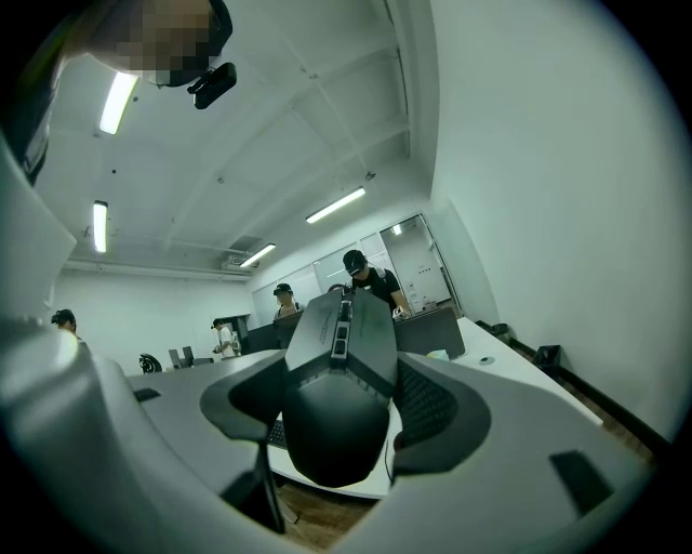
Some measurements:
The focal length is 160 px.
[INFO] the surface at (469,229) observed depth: 1.73 m.
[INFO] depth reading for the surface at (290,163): 2.36 m.
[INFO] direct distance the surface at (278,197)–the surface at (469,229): 3.15 m.
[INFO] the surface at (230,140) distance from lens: 1.51 m.
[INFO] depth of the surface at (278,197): 2.80 m.
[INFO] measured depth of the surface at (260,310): 4.34 m.
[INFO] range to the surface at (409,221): 3.12 m.
